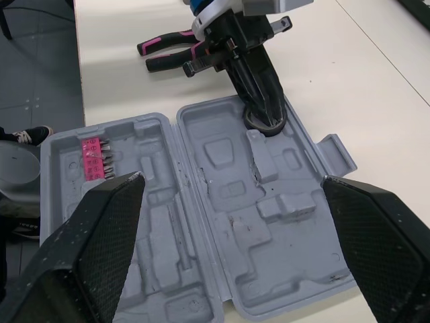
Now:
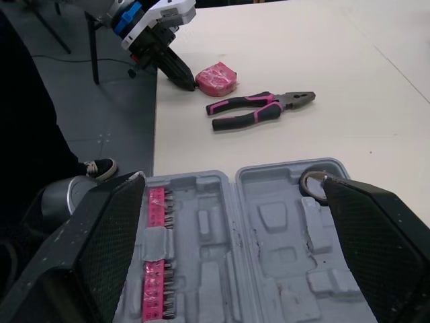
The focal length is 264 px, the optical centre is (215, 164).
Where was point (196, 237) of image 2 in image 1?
hidden
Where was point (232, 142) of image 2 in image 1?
[170, 82]
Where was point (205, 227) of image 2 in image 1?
[150, 173]
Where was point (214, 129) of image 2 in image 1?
[149, 70]
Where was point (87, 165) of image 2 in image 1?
[17, 136]
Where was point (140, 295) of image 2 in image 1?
hidden
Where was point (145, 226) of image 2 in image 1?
[83, 181]
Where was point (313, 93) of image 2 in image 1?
hidden
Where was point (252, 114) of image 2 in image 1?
[189, 51]
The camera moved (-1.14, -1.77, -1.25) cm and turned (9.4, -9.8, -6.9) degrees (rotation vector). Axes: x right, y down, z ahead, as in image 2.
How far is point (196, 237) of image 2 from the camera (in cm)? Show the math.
Match in image 1: hidden, so can't triangulate
Depth ≈ 24.9 cm
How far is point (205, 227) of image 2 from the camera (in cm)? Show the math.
Match in image 1: (150, 173)
Lens distortion: small
Without the rotation = (150, 173) rotated by (-9.4, 9.8, 6.9) degrees = (192, 211)
Disparity in y = 211 − 227 = -16 px
Pixels from centre = 211 − 164 = 47 px
Depth = (focal length × move down − pixels from centre × move ahead) ÷ disparity = (264 × (-1.77) − 47 × (-1.25)) ÷ (-16) = (-467.28 − (-58.75)) ÷ (-16) = -408.53 ÷ (-16) = 25.5 cm
